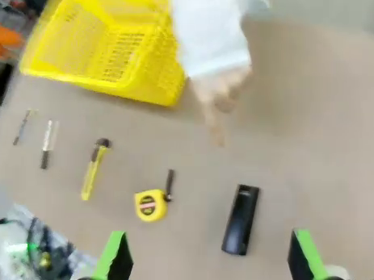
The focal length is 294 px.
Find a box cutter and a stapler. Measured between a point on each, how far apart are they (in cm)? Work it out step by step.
Box cutter: at (94, 170), depth: about 62.6 cm
Stapler: at (241, 219), depth: about 45.2 cm
Offset across the image: about 31.2 cm
Depth offset = 62.6 - 45.2 = 17.4 cm
Distance = sqrt(offset across the image^2 + depth offset^2) = sqrt(31.2^2 + 17.4^2) = 35.7 cm
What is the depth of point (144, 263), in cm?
54.1
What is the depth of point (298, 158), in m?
0.48
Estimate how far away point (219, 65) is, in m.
0.37
